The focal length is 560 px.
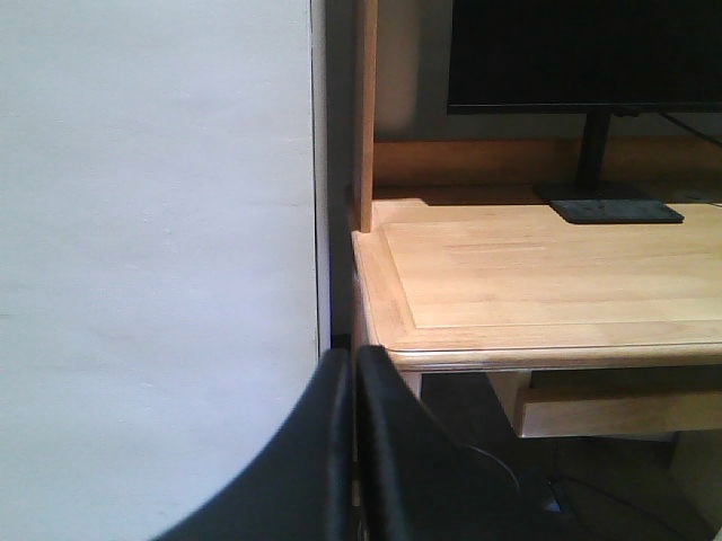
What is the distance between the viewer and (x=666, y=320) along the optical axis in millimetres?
572

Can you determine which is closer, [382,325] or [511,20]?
[382,325]

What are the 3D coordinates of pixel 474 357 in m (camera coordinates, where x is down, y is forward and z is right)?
(0.103, 0.518, 0.116)

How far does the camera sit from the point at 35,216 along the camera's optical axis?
2.463 ft

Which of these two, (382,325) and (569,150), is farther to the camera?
(569,150)

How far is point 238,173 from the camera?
0.744 metres

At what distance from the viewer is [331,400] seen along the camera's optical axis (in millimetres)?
92

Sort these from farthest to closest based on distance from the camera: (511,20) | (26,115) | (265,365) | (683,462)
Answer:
1. (683,462)
2. (265,365)
3. (511,20)
4. (26,115)

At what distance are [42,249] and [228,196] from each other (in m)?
0.267

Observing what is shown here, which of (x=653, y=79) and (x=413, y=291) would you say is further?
(x=653, y=79)

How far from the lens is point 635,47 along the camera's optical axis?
2.617ft

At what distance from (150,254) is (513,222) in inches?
20.58

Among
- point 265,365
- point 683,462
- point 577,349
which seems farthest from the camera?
point 683,462

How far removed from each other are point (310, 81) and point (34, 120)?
1.137 ft

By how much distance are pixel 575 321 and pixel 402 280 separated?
0.625ft

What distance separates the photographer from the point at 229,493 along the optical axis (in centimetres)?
6.8

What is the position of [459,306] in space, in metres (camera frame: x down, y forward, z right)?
(0.064, 0.596, 0.119)

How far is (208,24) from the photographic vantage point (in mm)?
669

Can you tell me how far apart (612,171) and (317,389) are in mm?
1047

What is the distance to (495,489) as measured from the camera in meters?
0.068

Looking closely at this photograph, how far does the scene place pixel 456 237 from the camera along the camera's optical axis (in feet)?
2.533

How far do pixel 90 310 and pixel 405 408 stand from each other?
0.819m

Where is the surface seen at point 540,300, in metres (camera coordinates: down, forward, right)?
(0.059, 0.608, 0.208)
